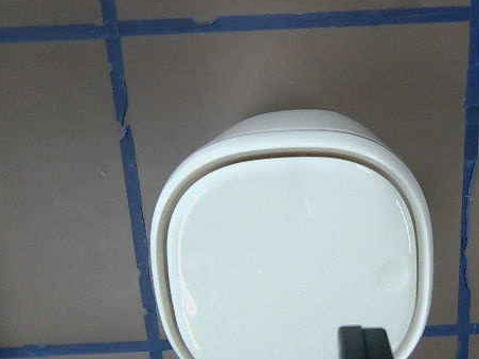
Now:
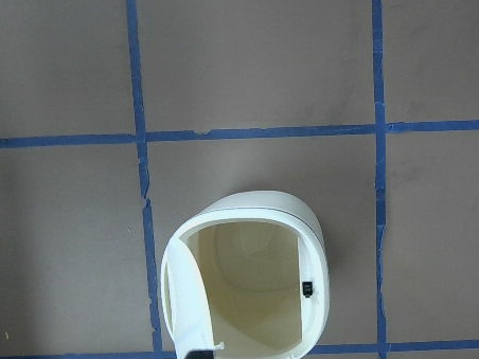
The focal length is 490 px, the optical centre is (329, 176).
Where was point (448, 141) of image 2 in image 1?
out of view
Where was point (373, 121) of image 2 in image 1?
[467, 1]
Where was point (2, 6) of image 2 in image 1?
out of view
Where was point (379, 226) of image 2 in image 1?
[469, 162]
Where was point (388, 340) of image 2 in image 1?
[472, 319]
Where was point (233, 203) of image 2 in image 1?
[267, 126]
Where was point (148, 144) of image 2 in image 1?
[123, 40]
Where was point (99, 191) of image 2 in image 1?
[52, 114]
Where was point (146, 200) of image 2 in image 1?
[125, 127]
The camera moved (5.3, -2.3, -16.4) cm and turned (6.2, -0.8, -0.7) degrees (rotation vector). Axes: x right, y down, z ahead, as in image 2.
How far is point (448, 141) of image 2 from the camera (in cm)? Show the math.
In image 1: out of view, so can't triangulate
Depth by eye ≈ 50.4 cm
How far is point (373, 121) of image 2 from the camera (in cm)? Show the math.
In image 1: (467, 1)
Lens distortion: small
With the camera's turn undone = (467, 1) rotated by (-6.2, 0.8, 0.7) degrees = (472, 60)
Disparity in x = 472 - 373 = 99 px
Pixels from centre = 472 - 329 = 143 px
Depth = (focal length * move right - pixels from centre * move ahead) / disparity = (490 * 5.3 - 143 * (-16.4)) / 99 = (2597 - (-2345.2)) / 99 = 4942.2 / 99 = 49.9 cm
